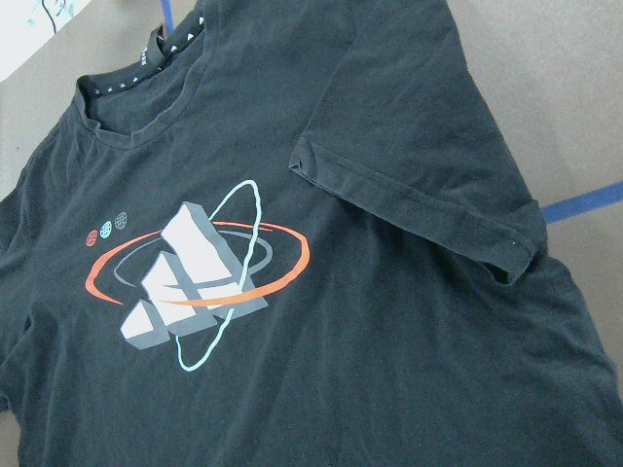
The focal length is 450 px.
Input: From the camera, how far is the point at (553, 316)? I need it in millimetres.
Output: Close to 238 millimetres.
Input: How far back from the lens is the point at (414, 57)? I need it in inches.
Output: Roughly 11.7 inches from the viewpoint.
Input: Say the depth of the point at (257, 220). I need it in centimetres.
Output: Depth: 35.4 centimetres.
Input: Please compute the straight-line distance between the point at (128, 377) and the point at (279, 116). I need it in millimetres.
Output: Just about 268 millimetres.
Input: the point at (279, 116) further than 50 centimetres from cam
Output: no
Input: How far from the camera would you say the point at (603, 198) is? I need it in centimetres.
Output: Estimated at 24.3 centimetres.
